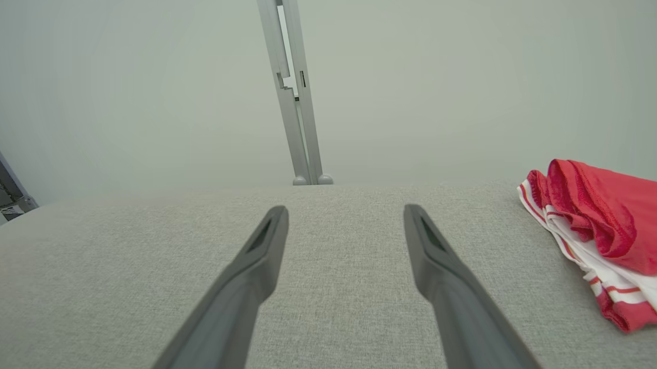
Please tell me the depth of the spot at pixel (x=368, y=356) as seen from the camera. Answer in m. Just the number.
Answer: 0.196
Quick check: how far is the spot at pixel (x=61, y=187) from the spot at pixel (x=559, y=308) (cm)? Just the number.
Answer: 132.1
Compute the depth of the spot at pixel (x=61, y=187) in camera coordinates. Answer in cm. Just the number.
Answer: 97.1
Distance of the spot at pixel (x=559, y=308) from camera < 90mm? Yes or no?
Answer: no
